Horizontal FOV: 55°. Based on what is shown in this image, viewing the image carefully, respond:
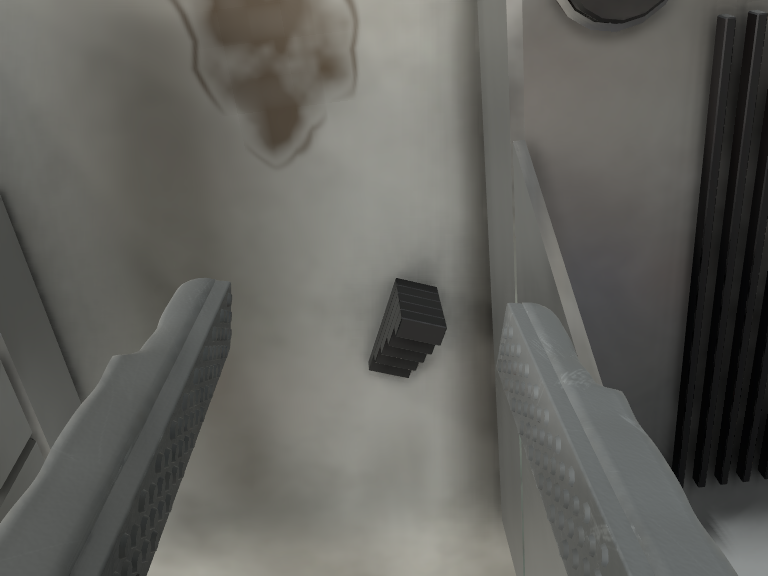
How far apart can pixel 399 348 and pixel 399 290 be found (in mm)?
33

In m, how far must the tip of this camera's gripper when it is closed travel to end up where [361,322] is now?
0.266

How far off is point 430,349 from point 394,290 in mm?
40

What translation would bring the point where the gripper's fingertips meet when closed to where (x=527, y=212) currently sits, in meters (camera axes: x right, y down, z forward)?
(0.060, -0.038, 0.123)

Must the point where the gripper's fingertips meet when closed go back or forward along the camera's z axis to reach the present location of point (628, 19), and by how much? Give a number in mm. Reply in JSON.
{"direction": "forward", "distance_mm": 104}

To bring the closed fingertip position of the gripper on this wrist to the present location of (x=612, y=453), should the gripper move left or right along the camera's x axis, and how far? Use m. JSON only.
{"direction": "right", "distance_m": 0.038}

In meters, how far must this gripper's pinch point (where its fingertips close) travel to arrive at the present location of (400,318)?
0.216

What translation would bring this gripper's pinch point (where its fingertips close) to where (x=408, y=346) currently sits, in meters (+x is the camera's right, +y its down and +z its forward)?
(0.017, 0.023, 0.232)

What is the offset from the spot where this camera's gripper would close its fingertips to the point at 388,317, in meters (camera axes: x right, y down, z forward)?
(0.006, 0.008, 0.248)

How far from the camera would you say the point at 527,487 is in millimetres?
378

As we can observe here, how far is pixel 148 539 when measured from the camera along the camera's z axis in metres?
0.103

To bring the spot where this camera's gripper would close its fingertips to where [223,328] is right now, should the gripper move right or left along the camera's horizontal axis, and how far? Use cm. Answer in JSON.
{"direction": "left", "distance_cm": 3.0}

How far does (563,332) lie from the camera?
0.504ft

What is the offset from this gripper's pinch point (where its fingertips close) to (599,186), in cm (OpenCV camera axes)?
(9.6, -5.2, 14.6)

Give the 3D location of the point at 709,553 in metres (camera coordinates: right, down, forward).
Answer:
(0.041, 0.034, 0.094)

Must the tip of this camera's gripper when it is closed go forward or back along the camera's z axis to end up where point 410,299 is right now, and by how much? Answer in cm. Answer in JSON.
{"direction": "forward", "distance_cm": 23.3}

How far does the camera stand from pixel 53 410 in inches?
16.02

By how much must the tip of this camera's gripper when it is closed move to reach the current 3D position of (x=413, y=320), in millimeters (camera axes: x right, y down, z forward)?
(19, 9, 214)

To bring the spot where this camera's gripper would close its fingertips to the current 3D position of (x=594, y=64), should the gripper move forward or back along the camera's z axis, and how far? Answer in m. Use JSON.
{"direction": "forward", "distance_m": 0.122}

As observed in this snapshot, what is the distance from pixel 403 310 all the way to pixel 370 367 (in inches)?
2.52
